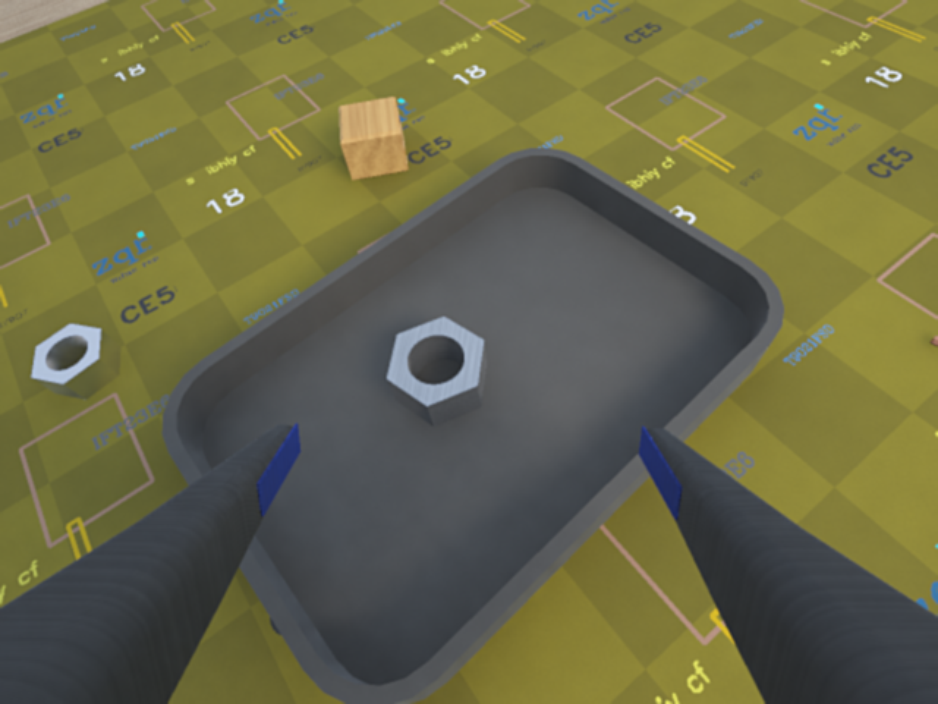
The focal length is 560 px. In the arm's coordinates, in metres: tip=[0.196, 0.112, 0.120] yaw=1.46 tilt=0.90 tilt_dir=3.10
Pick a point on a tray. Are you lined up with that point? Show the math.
Tray: at (501, 474)
Spot straight below the gripper: (481, 495)
Error right in the image: about 0.007 m
Error up in the image: about 0.007 m
Image right, in the arm's axes = (cos(yaw), sin(yaw)) = (cos(1.46), sin(1.46)) = (0.111, 0.994)
Image up, in the arm's axes = (-sin(yaw), cos(yaw)) = (-0.994, 0.111)
Move = error right * image right + error up * image up = 0.007 * (0.111, 0.994) + 0.007 * (-0.994, 0.111) = (-0.006, 0.008) m
Target = tip + move = (0.196, 0.112) + (-0.006, 0.008) = (0.190, 0.120) m
Length of the move = sqrt((-0.006)^2 + 0.008^2) = 0.010 m
Lined up (within 0.02 m)? 0.010 < 0.02, so yes
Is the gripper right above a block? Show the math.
Block: at (373, 138)
Spot straight below the gripper: (481, 495)
Error right in the image: about -0.049 m
Error up in the image: about 0.164 m
Image right, in the arm's axes = (cos(yaw), sin(yaw)) = (cos(1.46), sin(1.46)) = (0.111, 0.994)
Image up, in the arm's axes = (-sin(yaw), cos(yaw)) = (-0.994, 0.111)
Move = error right * image right + error up * image up = -0.049 * (0.111, 0.994) + 0.164 * (-0.994, 0.111) = (-0.168, -0.031) m
Target = tip + move = (0.196, 0.112) + (-0.168, -0.031) = (0.028, 0.081) m
Length of the move = sqrt((-0.168)^2 + (-0.031)^2) = 0.171 m
Lined up (within 0.02 m)? 0.171 >= 0.02, so no
